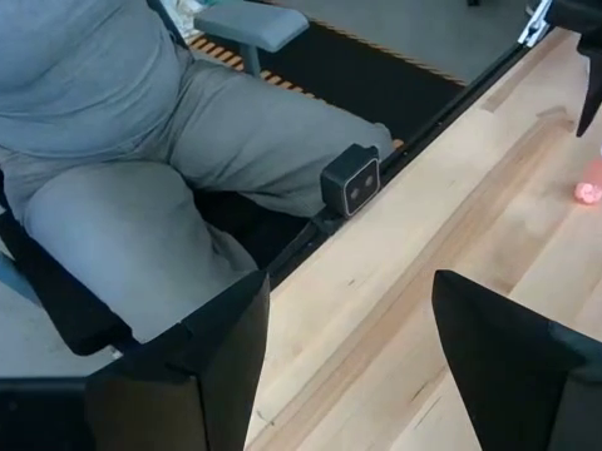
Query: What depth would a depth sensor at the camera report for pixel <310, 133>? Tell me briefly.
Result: I'd say 646 mm.
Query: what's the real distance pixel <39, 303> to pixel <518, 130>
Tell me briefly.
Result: Roughly 802 mm in a straight line.
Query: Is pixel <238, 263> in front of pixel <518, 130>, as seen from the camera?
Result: No.
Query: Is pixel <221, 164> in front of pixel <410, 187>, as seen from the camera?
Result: No.
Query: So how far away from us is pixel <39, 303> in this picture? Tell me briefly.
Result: 745 mm from the camera.
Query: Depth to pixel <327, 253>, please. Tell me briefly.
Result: 352 mm from the camera.
